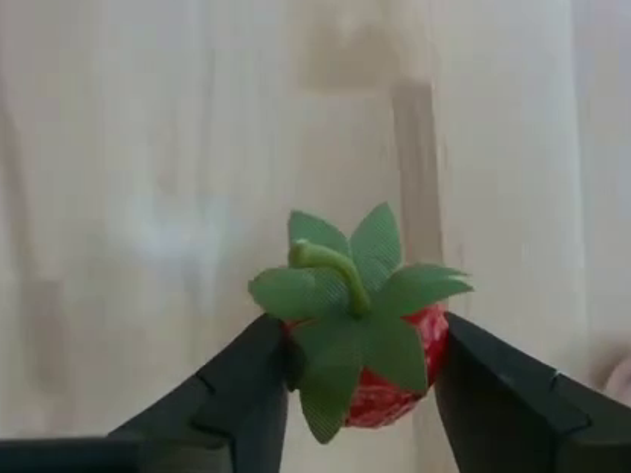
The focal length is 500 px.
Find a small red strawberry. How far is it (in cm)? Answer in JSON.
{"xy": [359, 309], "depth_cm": 8.9}
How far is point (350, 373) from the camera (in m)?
0.083
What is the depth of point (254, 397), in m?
0.068
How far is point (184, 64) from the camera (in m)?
0.134
